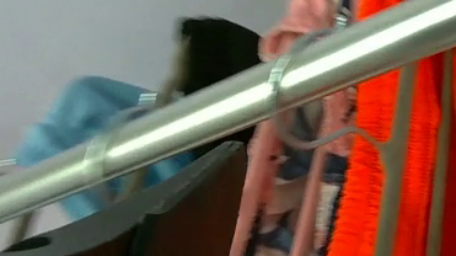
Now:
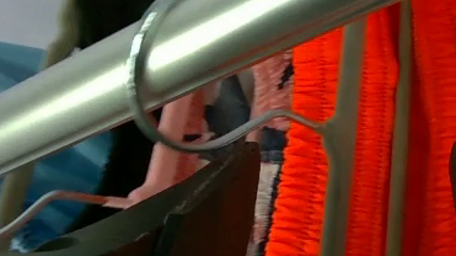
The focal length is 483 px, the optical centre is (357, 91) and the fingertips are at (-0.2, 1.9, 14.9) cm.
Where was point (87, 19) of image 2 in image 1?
[196, 59]
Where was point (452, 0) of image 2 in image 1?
out of view
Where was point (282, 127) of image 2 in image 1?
[344, 154]
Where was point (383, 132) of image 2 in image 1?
[427, 162]
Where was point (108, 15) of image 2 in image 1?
[209, 61]
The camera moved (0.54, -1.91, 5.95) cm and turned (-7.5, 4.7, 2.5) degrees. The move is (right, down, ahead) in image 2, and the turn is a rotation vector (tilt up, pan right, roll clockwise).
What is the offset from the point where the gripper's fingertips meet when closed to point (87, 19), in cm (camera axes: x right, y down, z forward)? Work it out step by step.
Match in image 1: (196, 59)
Lens distortion: small
Without the rotation = (196, 59) rotated by (7.5, -4.7, -2.5) degrees = (145, 1)
Parallax in x = 145 − 87 = 58 px
Pixels from centre = 145 − 357 = -212 px
Depth = (focal length × move right − pixels from centre × move ahead) / parallax = (483 × 0.54 − (-212) × 5.95) / 58 = (260.82 − (-1261.4)) / 58 = 1522.22 / 58 = 26.2 cm
Right of the camera ≈ -14.8 cm
Down from the camera ≈ -4.0 cm
From the fingertips = (right, down, depth) − fingertips = (-14.8, -4.0, 26.2) − (-0.2, 1.9, 14.9) = (-14.6, -5.9, 11.3) cm
Between the fingers? no
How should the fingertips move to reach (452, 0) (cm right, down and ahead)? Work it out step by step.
Match in image 1: out of view, so can't triangulate
Depth by eye ≈ 20.8 cm
Right of the camera = (x − centre x) × depth / focal length = (452 − 357) × 20.8 / 483 = 4.1 cm
Down from the camera = (y − centre y) × depth / focal length = (0 − 91) × 20.8 / 483 = -3.9 cm
From the fingertips = (right, down, depth) − fingertips = (4.1, -3.9, 20.8) − (-0.2, 1.9, 14.9) = (4.3, -5.8, 5.9) cm
Between the fingers? no
